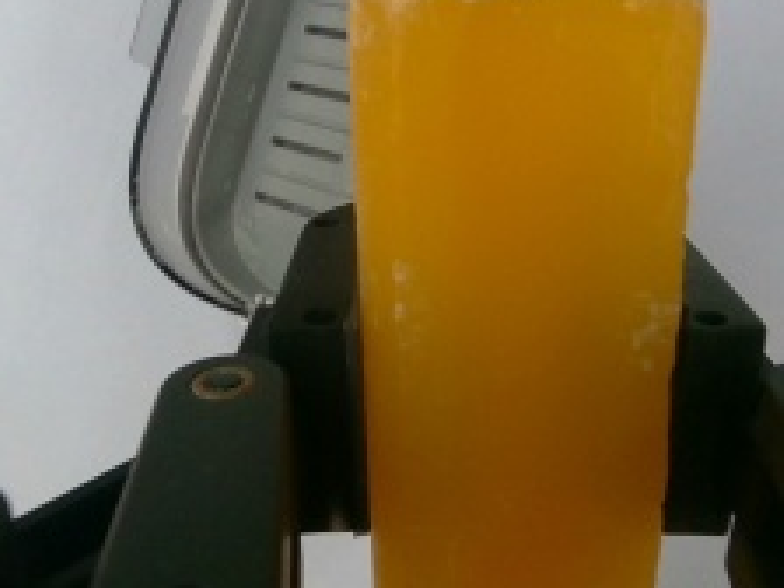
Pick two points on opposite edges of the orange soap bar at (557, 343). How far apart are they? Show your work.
Physical size ≈ 3.3 cm
Endpoints: (365, 343), (677, 343)
Size in pixels = 677 − 365 = 312 px
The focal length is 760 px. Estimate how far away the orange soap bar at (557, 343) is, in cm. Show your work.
Distance from the camera = focal length × physical size / size in pixels = 760 × 3.3 / 312 = 8.0 cm
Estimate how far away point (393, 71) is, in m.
0.072
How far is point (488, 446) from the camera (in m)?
0.080
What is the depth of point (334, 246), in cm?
10.5
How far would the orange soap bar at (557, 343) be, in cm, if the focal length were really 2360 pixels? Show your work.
Distance from the camera = focal length × physical size / size in pixels = 2360 × 3.3 / 312 = 25.0 cm
